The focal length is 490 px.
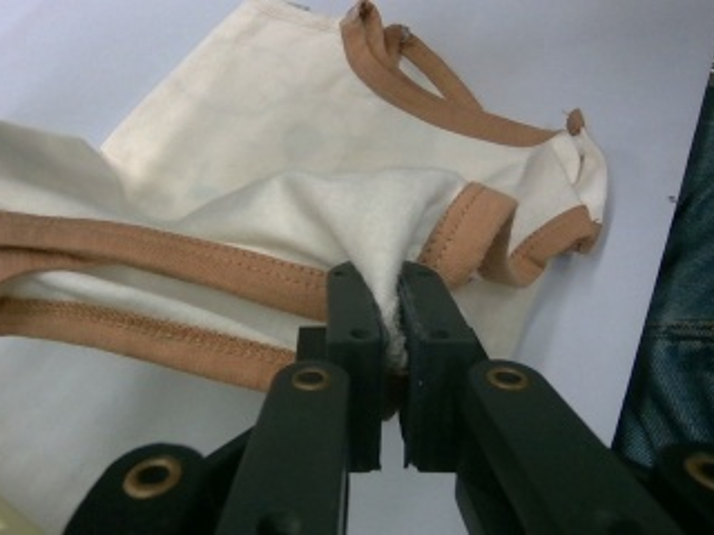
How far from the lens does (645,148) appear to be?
21.1 centimetres

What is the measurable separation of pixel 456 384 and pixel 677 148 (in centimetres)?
19.1

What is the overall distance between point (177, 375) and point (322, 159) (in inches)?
4.56

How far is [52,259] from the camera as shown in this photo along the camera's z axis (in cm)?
12.2

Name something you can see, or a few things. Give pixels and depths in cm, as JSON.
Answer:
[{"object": "cream garment", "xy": [291, 134], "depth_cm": 23.9}]

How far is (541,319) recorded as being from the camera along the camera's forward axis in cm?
17.9

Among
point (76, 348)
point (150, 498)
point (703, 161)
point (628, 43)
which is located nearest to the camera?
point (150, 498)

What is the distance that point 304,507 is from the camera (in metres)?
0.05

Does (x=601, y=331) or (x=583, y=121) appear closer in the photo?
(x=601, y=331)

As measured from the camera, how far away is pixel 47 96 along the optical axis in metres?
0.28

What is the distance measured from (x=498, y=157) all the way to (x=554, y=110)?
0.04 m

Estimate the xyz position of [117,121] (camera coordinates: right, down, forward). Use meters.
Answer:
(-0.132, -0.081, 0.261)

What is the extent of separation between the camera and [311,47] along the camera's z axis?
268mm

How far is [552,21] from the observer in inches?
10.11

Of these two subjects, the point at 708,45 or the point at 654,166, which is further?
the point at 708,45

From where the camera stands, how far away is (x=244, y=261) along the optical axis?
0.399ft

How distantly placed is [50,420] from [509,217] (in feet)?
0.61

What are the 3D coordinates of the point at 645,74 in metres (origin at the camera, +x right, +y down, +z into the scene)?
(0.136, -0.091, 0.232)
